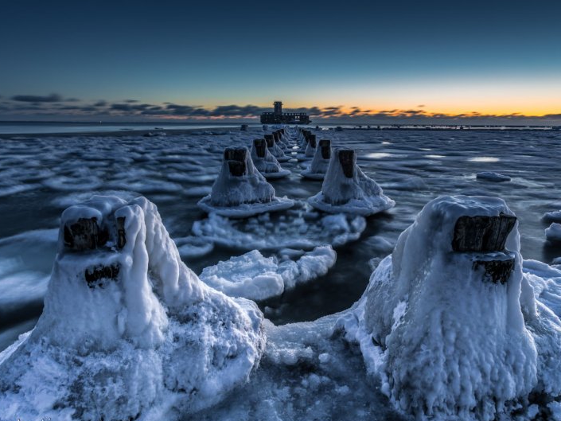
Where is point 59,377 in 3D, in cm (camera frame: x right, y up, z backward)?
(-127, -96, -190)

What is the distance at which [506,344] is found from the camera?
2.08 metres

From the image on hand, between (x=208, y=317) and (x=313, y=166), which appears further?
(x=313, y=166)

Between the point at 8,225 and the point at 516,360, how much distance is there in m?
8.94

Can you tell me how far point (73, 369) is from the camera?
1934 millimetres

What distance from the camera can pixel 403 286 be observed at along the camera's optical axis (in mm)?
2360

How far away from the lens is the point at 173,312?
7.75ft

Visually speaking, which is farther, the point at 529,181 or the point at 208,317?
the point at 529,181

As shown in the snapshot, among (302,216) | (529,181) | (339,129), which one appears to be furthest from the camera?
(339,129)

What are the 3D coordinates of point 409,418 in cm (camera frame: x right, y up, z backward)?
(81, -131, -208)

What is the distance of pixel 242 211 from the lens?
7.31 m

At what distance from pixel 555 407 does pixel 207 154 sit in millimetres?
19919

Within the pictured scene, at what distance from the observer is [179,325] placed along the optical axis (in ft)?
7.60

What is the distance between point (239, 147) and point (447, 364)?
6.40 m

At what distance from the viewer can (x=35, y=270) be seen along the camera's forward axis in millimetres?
4920

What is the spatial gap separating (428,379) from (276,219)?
554 cm

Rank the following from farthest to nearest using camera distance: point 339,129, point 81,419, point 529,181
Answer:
point 339,129 > point 529,181 > point 81,419

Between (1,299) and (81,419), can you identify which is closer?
(81,419)

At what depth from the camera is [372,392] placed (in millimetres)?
2274

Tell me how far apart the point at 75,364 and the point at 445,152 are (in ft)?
86.7

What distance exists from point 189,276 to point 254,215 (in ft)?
16.4

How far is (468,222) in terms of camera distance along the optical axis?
1.96m

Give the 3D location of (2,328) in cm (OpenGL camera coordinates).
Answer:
(-300, -127, -358)
